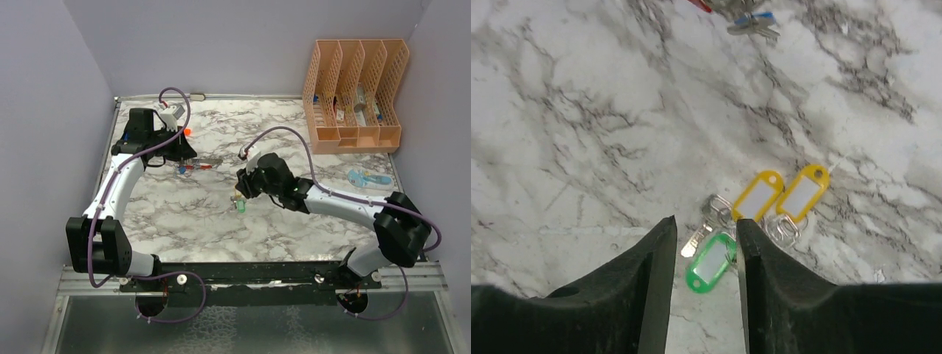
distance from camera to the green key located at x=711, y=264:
0.253 metres
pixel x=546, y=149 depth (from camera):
0.295 metres
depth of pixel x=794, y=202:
0.249 metres
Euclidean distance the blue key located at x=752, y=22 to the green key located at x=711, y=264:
0.197 metres
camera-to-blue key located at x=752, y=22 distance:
0.284 metres
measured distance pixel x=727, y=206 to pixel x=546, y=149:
0.160 metres
